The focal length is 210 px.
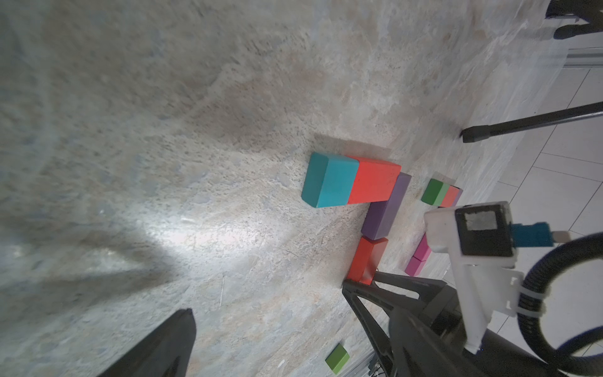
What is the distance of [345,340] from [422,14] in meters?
0.35

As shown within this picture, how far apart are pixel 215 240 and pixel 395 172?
14.1cm

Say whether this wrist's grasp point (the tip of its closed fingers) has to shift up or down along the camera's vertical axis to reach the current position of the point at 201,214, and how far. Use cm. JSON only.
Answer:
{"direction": "up", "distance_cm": 4.3}

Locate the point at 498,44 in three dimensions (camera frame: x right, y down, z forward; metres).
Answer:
(0.225, -0.157, 0.230)

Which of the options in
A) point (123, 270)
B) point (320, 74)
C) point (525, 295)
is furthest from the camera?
point (525, 295)

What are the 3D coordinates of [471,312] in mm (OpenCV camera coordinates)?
(123, 73, 145)

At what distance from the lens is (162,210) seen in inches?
3.46

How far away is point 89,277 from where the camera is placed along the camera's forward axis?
81 mm

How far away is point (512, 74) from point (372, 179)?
330 millimetres

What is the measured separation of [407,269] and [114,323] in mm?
386

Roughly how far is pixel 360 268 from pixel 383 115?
137 mm

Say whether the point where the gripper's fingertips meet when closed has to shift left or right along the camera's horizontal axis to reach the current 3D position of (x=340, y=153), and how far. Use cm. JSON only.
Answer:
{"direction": "right", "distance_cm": 3.2}

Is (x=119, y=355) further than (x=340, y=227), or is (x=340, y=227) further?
(x=340, y=227)

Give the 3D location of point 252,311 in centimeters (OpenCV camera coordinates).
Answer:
(-2.9, 7.5, 14.9)

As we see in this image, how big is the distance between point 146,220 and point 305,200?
82 mm

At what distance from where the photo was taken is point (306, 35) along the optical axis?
96mm

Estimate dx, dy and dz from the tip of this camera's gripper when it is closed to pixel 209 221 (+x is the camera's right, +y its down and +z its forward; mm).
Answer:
(-41, -40, 7)

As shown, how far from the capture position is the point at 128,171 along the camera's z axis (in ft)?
0.25

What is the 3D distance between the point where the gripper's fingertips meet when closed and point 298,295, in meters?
0.09

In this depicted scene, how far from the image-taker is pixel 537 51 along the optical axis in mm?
331

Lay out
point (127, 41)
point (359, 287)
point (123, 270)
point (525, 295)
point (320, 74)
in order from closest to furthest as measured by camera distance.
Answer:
point (127, 41)
point (123, 270)
point (320, 74)
point (525, 295)
point (359, 287)

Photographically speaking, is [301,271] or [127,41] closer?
[127,41]

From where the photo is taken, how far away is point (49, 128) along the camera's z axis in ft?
0.20

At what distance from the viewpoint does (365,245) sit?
207 millimetres

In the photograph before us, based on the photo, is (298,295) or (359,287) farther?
(359,287)

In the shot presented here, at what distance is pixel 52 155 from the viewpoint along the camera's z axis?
0.207 feet

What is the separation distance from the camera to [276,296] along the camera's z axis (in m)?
0.16
